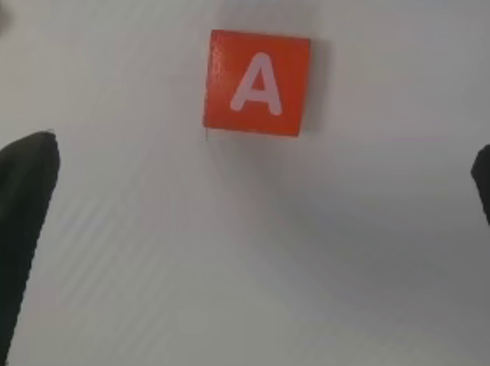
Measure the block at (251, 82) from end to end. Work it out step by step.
Real size: about 2.9 cm
Edges: (208, 78), (305, 88)
Size in the image = sqrt((305 - 208)^2 + (88 - 78)^2) = 98 px
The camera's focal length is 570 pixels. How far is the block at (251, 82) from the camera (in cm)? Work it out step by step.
Depth = focal length * real size / size in the image = 570 * 2.9 / 98 = 16.9 cm
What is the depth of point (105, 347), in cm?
20.9
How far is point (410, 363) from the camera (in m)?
0.202
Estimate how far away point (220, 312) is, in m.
0.203
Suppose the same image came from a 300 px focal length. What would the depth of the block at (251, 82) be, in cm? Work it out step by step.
Depth = focal length * real size / size in the image = 300 * 2.9 / 98 = 8.9 cm
